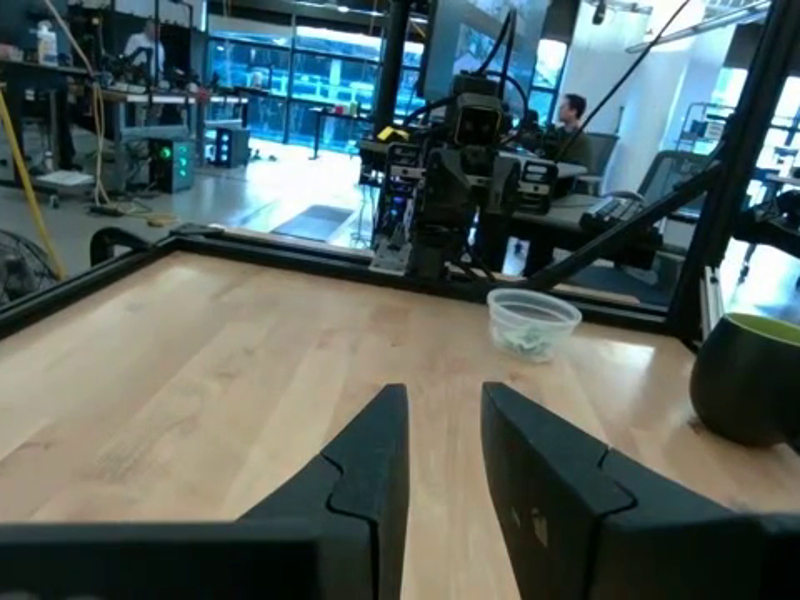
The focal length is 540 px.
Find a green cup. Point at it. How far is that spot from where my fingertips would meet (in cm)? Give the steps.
Where the fingertips would meet: pixel (441, 400), depth ~ 11.0 cm
Green cup: pixel (762, 375), depth ~ 45.8 cm
Ahead = object depth - fingertip depth = 45.8 - 11.0 = 34.8 cm
Right of the fingertips ~ 30.8 cm
Down from the fingertips ~ 4.1 cm
Straight-line distance = sqrt(ahead**2 + right**2 + down**2) = sqrt(34.8**2 + 30.8**2 + 4.1**2) = 46.7 cm
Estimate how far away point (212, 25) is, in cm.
486.0
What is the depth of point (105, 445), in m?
0.36
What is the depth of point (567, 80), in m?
5.18
